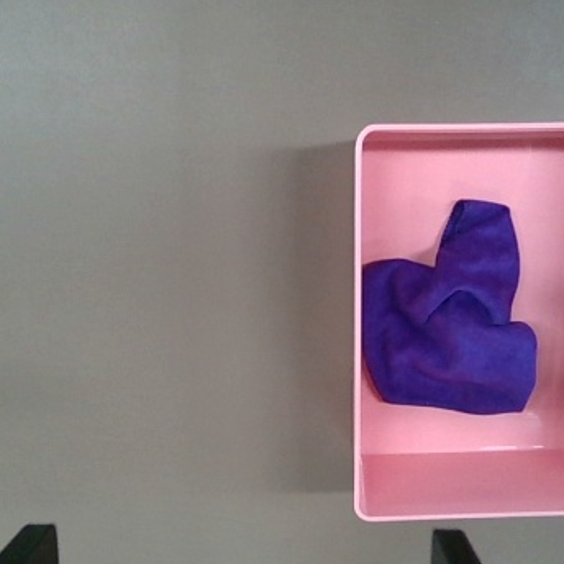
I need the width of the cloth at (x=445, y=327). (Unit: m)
0.13
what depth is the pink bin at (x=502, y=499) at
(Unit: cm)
55
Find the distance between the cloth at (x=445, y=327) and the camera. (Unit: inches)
22
